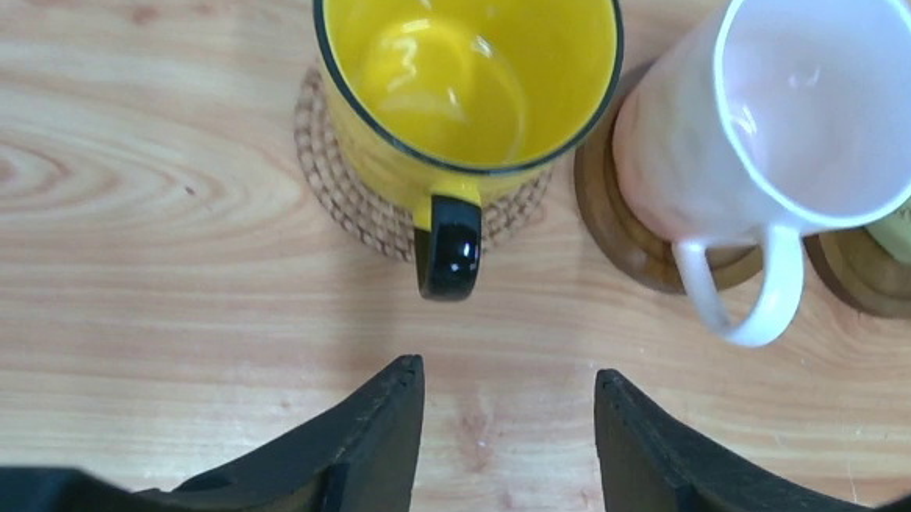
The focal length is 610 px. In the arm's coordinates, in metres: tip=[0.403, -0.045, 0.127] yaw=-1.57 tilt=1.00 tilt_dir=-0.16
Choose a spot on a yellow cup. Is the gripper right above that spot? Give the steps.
Yellow cup: at (471, 36)
Where the gripper would land: (446, 370)
Offset right in the picture ≈ -0.001 m
Offset up in the picture ≈ 0.128 m
Picture right, in the arm's axes = (cos(yaw), sin(yaw)) = (cos(-1.57), sin(-1.57)) = (0.001, -1.000)
Picture up, in the arm's axes = (-sin(yaw), cos(yaw)) = (1.000, 0.001)
Move = offset right · picture right + offset up · picture up = -0.001 · (0.001, -1.000) + 0.128 · (1.000, 0.001) = (0.128, 0.001) m
Goal = tip + move = (0.403, -0.045) + (0.128, 0.001) = (0.531, -0.044) m
Distance to move = √(0.128² + 0.001²) = 0.128 m
Lined up (within 0.02 m)? 0.128 ≥ 0.02, so no
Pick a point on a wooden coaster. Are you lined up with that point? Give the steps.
Wooden coaster: at (886, 288)
Where the gripper would land: (446, 370)
Offset right in the picture ≈ 0.219 m
Offset up in the picture ≈ 0.046 m
Picture right, in the arm's axes = (cos(yaw), sin(yaw)) = (cos(-1.57), sin(-1.57)) = (0.001, -1.000)
Picture up, in the arm's axes = (-sin(yaw), cos(yaw)) = (1.000, 0.001)
Move = offset right · picture right + offset up · picture up = 0.219 · (0.001, -1.000) + 0.046 · (1.000, 0.001) = (0.046, -0.219) m
Goal = tip + move = (0.403, -0.045) + (0.046, -0.219) = (0.449, -0.264) m
Distance to move = √(0.046² + (-0.219)²) = 0.224 m
Lined up (within 0.02 m)? 0.224 ≥ 0.02, so no
